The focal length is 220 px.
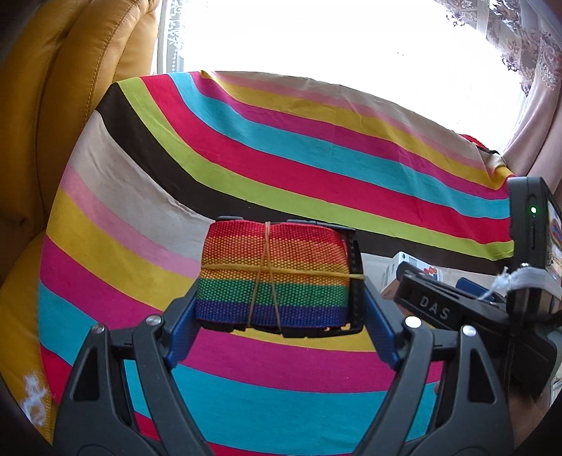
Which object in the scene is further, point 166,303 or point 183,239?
point 183,239

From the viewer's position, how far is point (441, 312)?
86 mm

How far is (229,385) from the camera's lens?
0.131m

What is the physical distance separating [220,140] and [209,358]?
0.982 ft

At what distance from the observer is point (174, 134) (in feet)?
0.823

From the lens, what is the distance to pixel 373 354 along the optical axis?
16.3 cm

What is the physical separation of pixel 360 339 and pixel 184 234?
217 millimetres

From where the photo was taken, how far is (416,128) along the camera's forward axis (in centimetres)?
39.3

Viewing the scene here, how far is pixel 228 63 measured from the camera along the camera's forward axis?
40.9cm

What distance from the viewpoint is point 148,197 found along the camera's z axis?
0.681 ft

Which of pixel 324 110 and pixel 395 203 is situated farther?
pixel 324 110

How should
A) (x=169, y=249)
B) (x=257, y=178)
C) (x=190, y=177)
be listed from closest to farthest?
(x=169, y=249) < (x=190, y=177) < (x=257, y=178)

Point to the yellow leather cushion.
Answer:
(53, 105)

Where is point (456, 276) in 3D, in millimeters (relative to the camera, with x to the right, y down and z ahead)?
(270, 90, 248)

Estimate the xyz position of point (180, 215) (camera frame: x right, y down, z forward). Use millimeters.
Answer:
(-122, -3, 235)

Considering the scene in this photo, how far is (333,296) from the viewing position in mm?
90

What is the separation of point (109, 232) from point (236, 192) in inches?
6.80

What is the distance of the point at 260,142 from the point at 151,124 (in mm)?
185

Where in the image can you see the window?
(334, 35)

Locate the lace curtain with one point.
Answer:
(527, 39)
